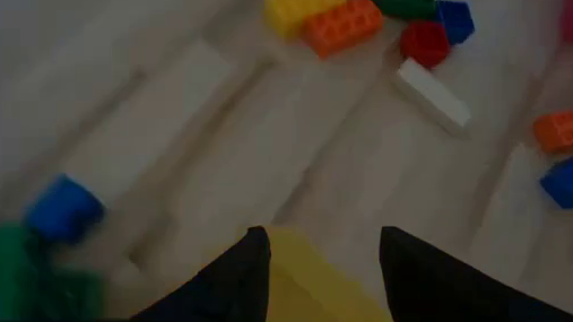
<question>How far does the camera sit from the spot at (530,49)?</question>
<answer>~367mm.</answer>
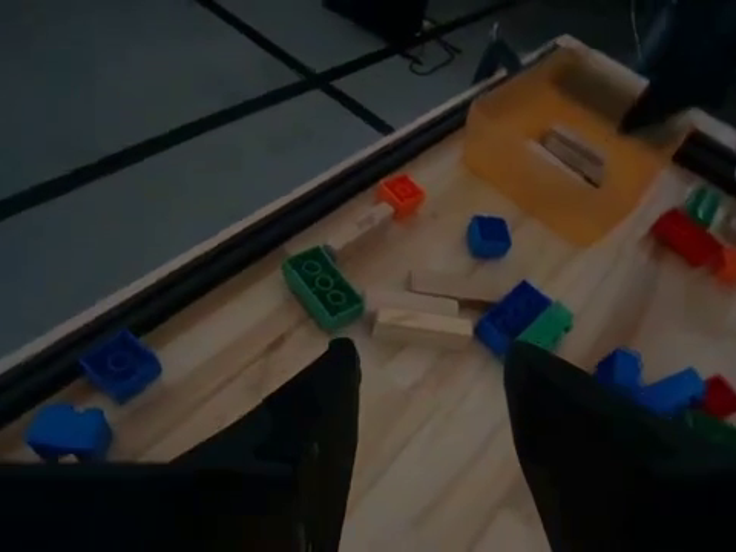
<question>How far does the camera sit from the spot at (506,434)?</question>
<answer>~349mm.</answer>
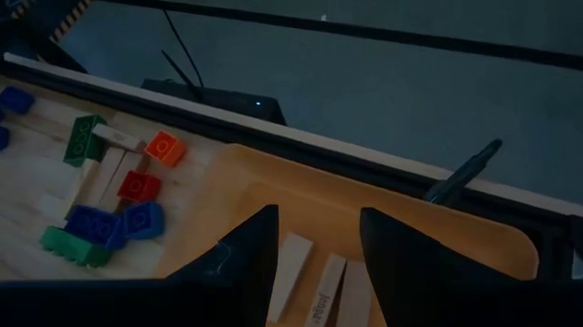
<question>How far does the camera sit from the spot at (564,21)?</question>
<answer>~1295mm.</answer>
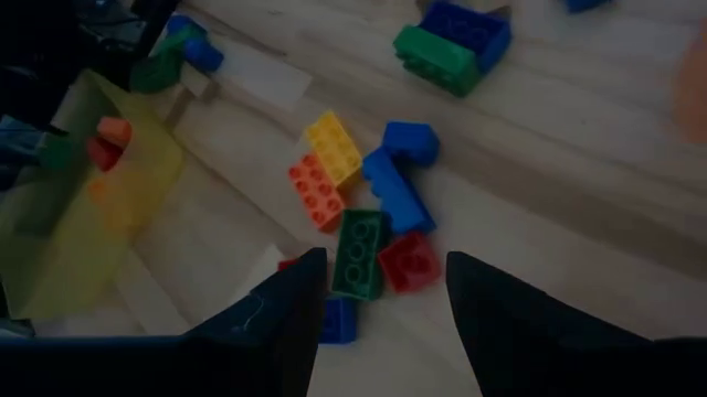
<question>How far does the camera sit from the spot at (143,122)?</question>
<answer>~397mm.</answer>
